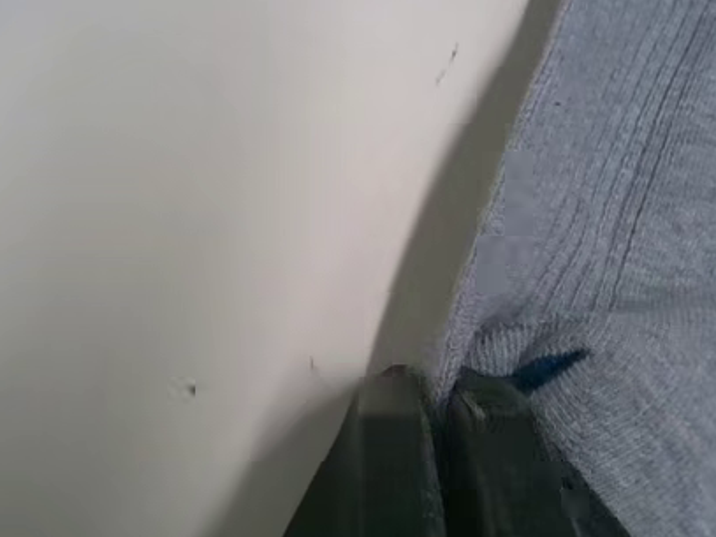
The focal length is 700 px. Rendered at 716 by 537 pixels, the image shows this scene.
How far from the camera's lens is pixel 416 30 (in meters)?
0.14

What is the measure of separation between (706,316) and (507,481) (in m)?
0.05

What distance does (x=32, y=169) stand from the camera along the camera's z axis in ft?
0.34

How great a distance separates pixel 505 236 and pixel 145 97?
0.06 metres

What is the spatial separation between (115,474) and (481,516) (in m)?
0.05

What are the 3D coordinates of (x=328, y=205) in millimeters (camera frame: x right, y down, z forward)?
(-5, -10, 115)

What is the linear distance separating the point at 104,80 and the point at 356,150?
4.2cm

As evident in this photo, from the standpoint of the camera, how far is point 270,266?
0.11m

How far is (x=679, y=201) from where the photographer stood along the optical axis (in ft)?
0.37

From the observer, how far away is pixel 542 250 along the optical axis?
0.11 meters

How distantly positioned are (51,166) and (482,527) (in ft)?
0.27

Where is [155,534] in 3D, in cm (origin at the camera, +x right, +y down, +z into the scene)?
(-2.6, 3.4, 8.8)

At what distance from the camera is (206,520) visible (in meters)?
0.09

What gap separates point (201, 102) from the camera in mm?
117

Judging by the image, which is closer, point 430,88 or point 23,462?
point 23,462

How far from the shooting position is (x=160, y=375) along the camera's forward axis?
0.10 meters

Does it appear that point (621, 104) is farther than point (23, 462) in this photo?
Yes

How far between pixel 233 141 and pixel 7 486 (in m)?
0.06

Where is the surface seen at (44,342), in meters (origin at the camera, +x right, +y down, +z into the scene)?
(-0.043, 0.010, 0.094)

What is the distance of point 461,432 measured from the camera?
76mm
